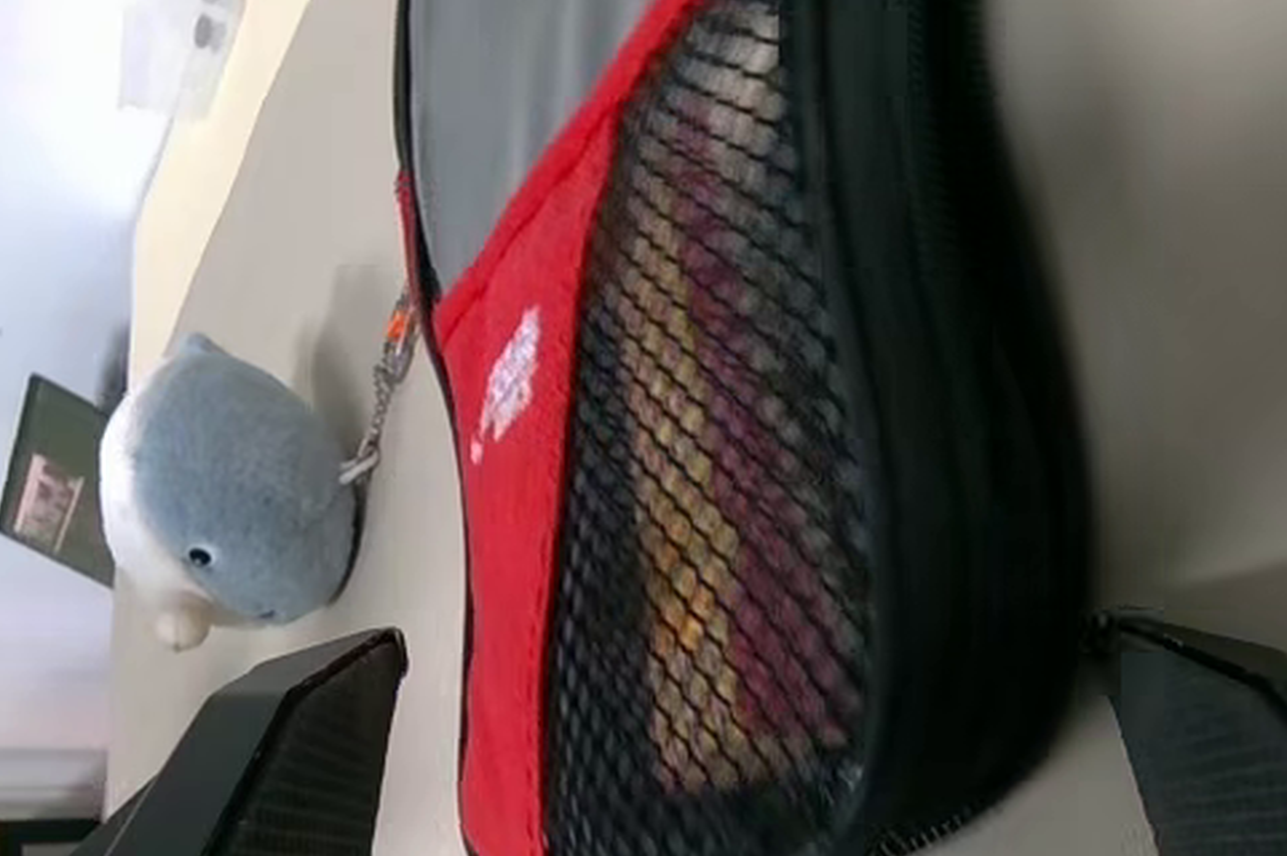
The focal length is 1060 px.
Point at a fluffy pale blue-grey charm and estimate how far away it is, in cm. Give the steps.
Pixel: (231, 512)
Opposite edges: (148, 378), (296, 616)
Apparent size = √((296 − 148)² + (616 − 378)²) = 280 px
Real size ≈ 7.6 cm
Distance = focal length × real size / apparent size = 1060 × 7.6 / 280 = 28.8 cm
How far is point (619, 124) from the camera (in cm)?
15.0
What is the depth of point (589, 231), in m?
0.156
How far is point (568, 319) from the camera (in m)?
0.161
